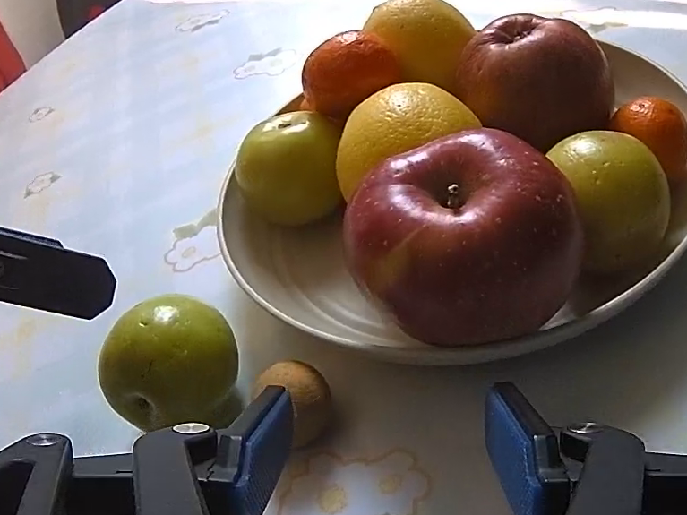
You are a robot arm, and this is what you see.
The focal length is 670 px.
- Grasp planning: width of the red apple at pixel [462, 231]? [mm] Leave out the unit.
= 63
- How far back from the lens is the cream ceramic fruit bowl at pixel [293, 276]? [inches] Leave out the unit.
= 10.1
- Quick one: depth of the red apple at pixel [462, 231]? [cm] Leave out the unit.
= 16.6
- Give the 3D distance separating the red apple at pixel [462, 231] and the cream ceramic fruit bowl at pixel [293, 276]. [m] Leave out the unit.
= 0.107
